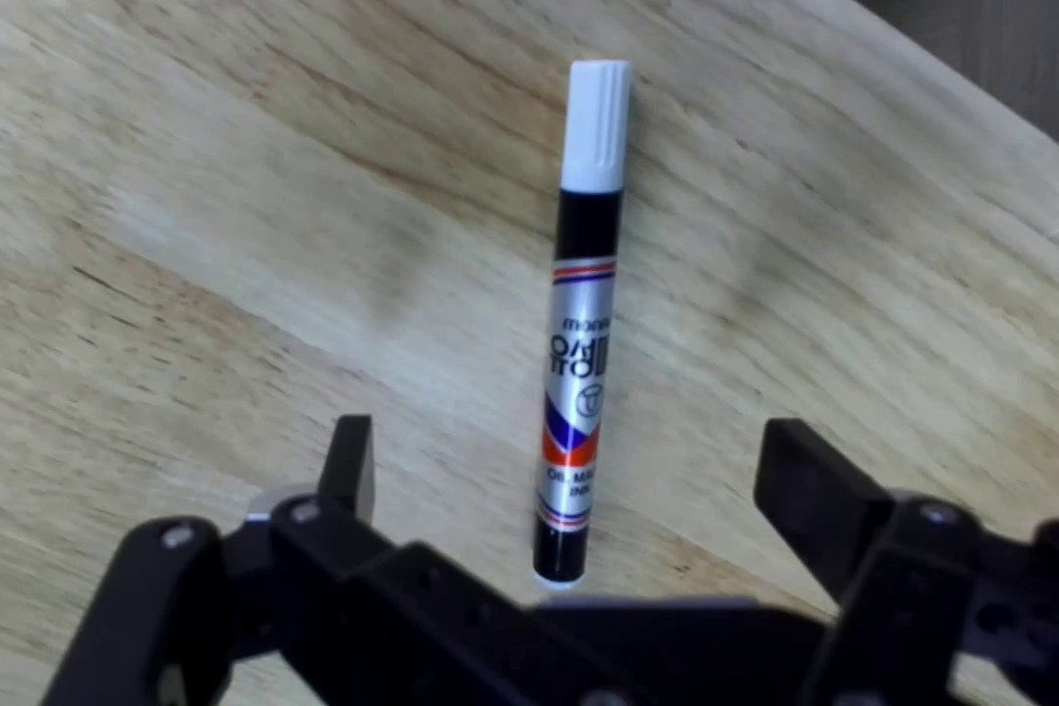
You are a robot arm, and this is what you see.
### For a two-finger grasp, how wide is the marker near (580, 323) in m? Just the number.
0.015

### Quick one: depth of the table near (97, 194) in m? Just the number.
0.187

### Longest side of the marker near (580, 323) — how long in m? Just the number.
0.143

